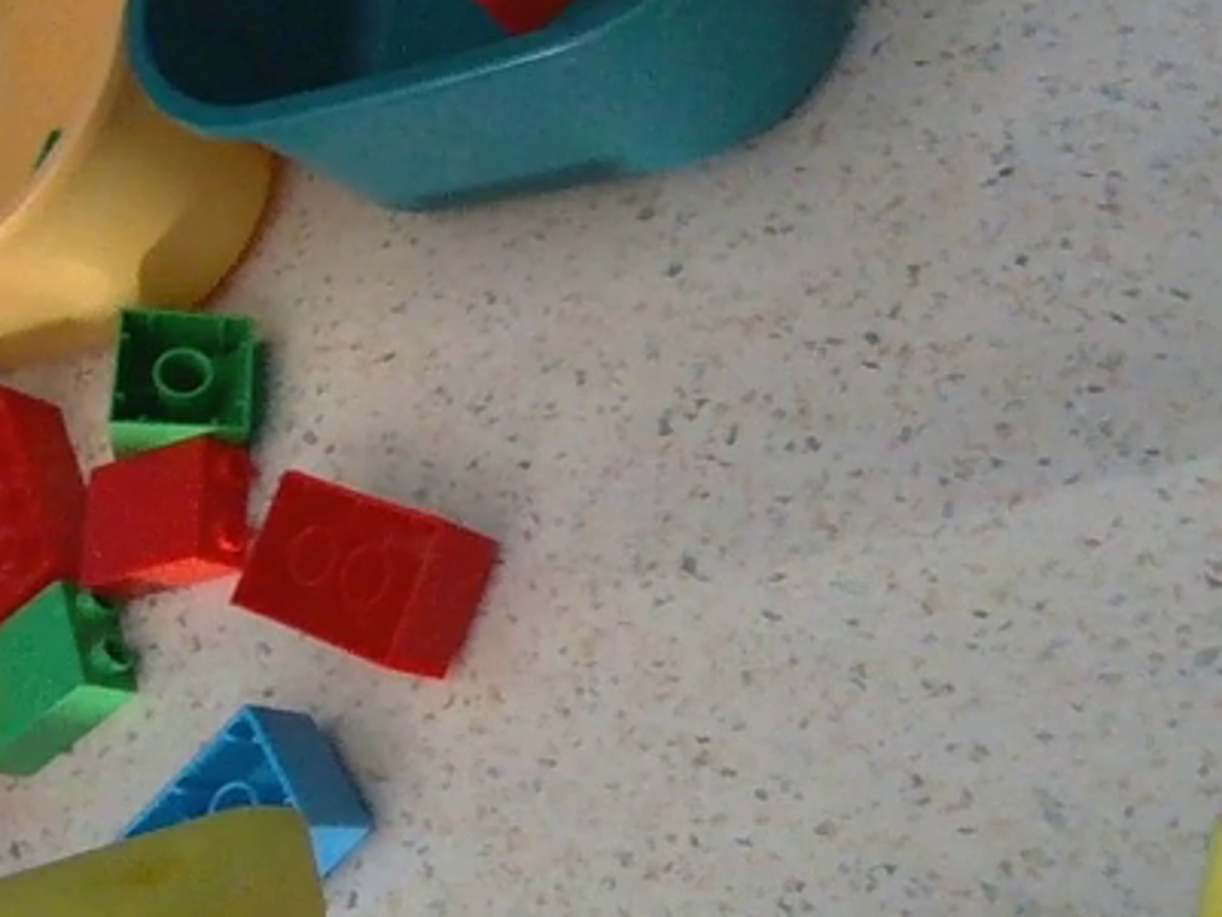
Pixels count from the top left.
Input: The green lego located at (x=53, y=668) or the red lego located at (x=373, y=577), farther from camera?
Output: I think the green lego.
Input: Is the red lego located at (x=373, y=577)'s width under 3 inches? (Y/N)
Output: Y
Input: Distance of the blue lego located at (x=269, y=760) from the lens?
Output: 9.4 inches or so.
